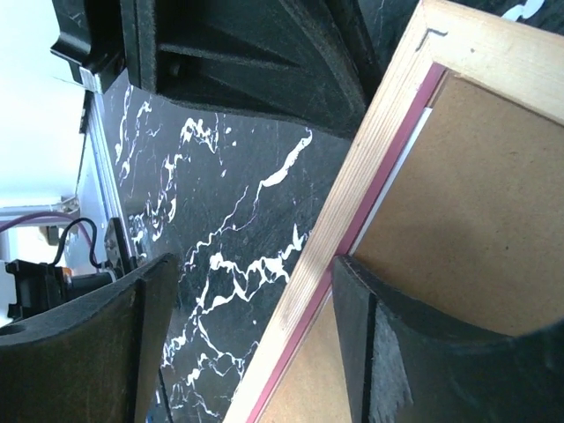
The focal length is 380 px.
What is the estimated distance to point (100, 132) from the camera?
55.9 centimetres

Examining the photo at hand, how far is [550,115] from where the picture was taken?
92 mm

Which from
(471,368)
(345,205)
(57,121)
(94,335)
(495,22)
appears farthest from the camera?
(57,121)

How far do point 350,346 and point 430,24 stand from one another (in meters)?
0.10

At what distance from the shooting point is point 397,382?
75 millimetres

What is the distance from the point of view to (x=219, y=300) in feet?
0.89

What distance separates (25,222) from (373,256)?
0.73 meters

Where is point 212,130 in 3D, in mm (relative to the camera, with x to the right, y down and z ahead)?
(-48, -56, 265)

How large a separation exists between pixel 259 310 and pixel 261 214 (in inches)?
2.31

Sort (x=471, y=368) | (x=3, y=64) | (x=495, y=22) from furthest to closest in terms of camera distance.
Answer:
1. (x=3, y=64)
2. (x=495, y=22)
3. (x=471, y=368)

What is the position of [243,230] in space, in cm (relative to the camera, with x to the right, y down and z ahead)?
(-2.4, 1.2, 23.9)

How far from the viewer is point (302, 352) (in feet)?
0.59

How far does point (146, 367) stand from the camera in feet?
0.36

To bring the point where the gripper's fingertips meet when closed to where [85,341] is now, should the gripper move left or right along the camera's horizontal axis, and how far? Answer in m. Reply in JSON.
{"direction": "left", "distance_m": 0.027}

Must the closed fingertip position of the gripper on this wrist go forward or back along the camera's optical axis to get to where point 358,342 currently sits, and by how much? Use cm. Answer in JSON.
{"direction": "back", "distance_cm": 4.2}

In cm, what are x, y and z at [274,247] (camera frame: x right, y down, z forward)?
(-0.4, 2.0, 21.4)

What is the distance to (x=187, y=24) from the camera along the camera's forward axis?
0.369ft

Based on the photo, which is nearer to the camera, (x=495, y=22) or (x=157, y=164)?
(x=495, y=22)

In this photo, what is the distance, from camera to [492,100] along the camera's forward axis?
0.11 metres

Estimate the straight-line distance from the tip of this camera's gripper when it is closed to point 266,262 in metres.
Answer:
0.07

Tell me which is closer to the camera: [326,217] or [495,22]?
[495,22]

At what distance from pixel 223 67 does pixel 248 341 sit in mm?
175

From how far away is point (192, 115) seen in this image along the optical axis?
290 mm

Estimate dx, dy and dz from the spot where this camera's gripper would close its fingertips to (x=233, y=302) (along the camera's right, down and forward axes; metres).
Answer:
(-0.021, 0.042, 0.107)

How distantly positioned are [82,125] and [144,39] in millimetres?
611

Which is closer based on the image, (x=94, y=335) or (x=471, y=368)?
(x=471, y=368)

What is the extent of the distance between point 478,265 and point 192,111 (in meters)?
0.24
